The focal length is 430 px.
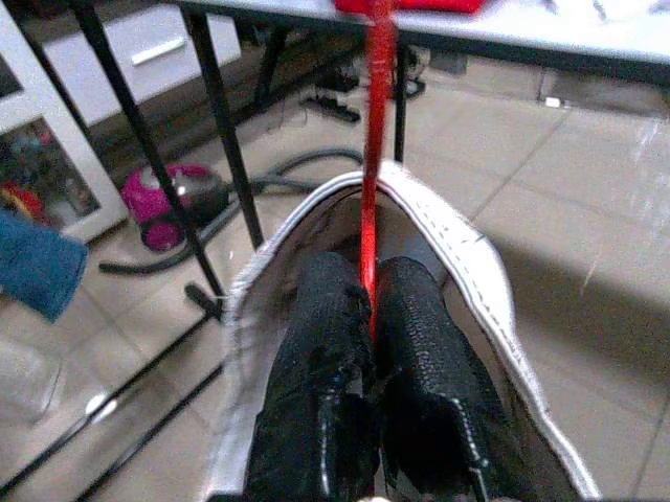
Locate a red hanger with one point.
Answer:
(376, 137)

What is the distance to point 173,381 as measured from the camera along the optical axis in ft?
3.02

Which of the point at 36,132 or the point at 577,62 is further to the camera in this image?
the point at 36,132

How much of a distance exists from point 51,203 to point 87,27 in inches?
28.34

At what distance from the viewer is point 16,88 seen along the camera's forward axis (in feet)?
3.16

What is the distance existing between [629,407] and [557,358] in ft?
0.47

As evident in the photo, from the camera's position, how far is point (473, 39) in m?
0.35

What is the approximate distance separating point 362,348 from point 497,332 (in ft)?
0.10

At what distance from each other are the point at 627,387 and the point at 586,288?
9.40 inches

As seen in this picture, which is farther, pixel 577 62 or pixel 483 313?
pixel 577 62

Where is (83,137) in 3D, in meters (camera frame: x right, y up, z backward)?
(-0.658, 0.286, -1.112)

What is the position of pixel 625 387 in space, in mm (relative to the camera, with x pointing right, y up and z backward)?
(578, -280, -827)

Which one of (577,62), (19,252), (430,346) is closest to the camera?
(430,346)

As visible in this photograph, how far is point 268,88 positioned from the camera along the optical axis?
77.4cm

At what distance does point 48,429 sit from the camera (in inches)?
34.41

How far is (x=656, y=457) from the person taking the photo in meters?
0.74

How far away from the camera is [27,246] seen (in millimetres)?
458

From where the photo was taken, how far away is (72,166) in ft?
3.70
